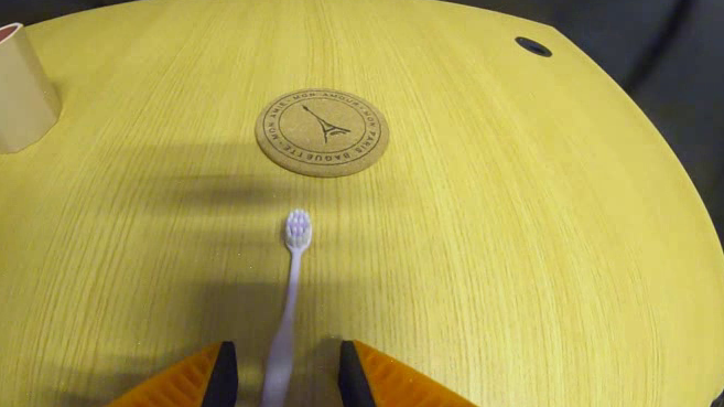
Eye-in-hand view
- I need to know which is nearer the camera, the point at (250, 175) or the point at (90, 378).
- the point at (90, 378)
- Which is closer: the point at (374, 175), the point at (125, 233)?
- the point at (125, 233)
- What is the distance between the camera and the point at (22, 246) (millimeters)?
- about 137 mm
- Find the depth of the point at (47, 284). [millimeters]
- about 131 mm
